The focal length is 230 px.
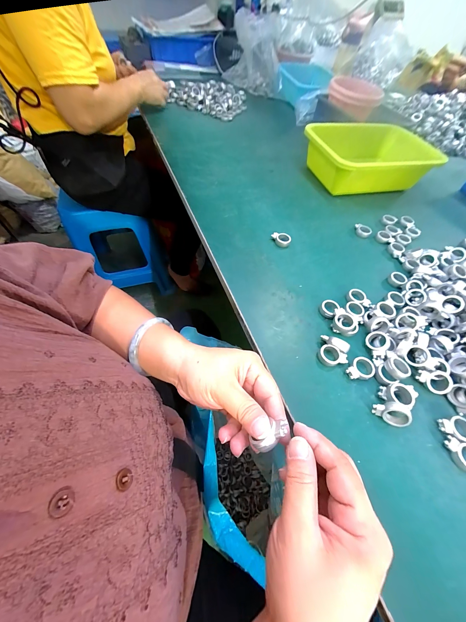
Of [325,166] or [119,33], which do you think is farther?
[119,33]

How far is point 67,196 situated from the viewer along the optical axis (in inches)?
28.89

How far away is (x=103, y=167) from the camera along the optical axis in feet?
2.015

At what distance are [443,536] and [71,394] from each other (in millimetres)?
333

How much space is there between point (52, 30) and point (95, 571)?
718 mm

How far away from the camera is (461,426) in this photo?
245 mm

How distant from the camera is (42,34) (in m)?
0.384

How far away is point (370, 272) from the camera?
14.96 inches

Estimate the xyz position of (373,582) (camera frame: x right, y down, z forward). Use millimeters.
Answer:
(75, 144, 121)

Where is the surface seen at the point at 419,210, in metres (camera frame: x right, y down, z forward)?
(0.414, -0.223, 0.505)

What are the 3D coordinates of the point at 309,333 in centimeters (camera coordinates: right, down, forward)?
(10.4, 3.1, 30.7)

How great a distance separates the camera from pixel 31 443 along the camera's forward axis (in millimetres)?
134

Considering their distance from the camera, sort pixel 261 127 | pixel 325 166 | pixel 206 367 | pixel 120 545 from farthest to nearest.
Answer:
pixel 261 127, pixel 325 166, pixel 206 367, pixel 120 545

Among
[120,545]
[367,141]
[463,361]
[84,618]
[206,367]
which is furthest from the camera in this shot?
[367,141]

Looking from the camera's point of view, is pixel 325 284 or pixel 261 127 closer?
pixel 325 284

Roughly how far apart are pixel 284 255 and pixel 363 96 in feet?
2.122

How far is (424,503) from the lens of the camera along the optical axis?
212 millimetres

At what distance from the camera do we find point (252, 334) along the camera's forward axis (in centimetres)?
29.6

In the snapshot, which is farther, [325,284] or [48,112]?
[48,112]

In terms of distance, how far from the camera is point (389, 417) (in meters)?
0.246

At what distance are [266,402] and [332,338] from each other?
128 millimetres

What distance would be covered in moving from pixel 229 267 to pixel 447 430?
0.324m

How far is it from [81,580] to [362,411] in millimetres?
261
